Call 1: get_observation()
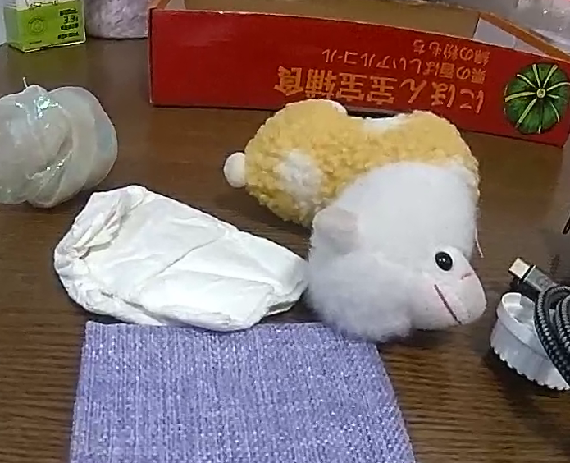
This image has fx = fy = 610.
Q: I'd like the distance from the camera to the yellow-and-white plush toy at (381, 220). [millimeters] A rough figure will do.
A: About 204 millimeters
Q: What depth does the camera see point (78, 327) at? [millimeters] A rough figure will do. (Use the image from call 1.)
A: About 208 millimeters
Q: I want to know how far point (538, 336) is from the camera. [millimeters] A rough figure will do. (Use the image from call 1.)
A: About 192 millimeters
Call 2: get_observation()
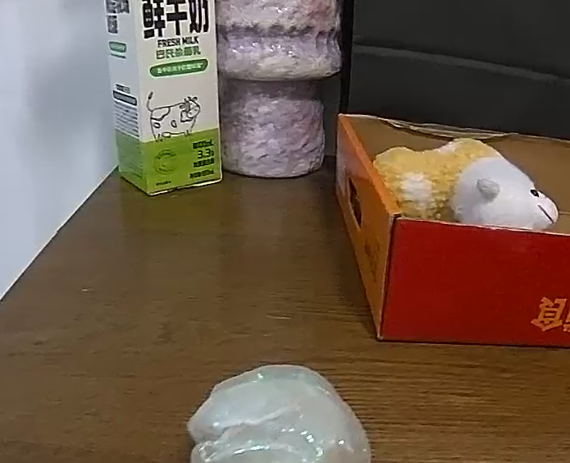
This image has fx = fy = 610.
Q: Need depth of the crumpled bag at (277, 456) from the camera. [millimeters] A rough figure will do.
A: About 168 millimeters
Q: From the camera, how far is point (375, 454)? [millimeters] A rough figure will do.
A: About 245 millimeters
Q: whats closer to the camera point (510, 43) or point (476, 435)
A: Point (476, 435)
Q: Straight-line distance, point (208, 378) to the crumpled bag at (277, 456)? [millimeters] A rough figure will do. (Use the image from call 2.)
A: About 126 millimeters
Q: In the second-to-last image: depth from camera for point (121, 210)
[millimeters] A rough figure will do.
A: About 257 millimeters
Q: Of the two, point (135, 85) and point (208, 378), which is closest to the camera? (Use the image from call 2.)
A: Point (208, 378)
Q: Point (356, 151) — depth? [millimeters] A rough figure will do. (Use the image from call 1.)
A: About 247 millimeters
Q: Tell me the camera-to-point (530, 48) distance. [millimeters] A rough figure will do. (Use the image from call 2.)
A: About 501 millimeters
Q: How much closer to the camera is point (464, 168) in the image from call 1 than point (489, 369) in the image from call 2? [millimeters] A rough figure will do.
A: 66 millimeters
